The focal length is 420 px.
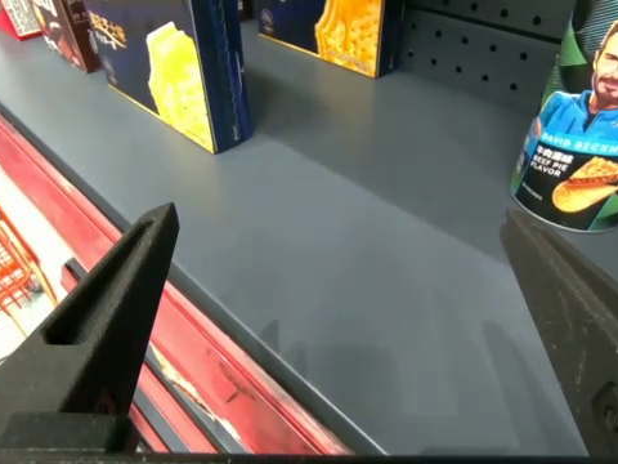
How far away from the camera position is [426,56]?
382 mm

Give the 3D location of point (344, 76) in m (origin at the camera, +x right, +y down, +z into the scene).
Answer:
(0.033, -0.145, 0.394)

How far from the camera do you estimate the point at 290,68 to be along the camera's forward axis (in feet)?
1.321

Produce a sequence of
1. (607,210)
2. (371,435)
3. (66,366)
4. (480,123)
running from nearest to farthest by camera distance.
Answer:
(66,366)
(371,435)
(607,210)
(480,123)

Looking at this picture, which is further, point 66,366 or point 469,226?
point 469,226

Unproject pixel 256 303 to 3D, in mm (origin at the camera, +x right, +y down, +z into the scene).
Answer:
(-26, 36, 211)

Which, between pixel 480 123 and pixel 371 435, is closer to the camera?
pixel 371 435

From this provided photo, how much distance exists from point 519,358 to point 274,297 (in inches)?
4.78

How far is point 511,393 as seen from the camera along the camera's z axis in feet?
0.615

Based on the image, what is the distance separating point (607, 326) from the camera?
81 mm

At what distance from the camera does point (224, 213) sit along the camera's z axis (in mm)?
262

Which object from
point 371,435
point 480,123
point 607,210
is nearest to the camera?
point 371,435

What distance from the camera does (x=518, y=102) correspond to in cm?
34.4

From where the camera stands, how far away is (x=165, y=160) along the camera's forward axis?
0.995 feet

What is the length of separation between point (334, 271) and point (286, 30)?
353 millimetres

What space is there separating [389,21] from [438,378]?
12.86 inches

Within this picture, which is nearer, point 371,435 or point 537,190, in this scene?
point 371,435

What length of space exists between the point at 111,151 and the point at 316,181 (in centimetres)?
15.8

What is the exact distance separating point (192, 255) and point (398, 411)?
135mm

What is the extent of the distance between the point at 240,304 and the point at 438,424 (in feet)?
0.345

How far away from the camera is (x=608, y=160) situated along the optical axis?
0.222m

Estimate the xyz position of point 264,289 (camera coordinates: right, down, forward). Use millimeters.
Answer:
(-23, 29, 218)

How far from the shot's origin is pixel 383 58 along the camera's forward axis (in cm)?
40.1
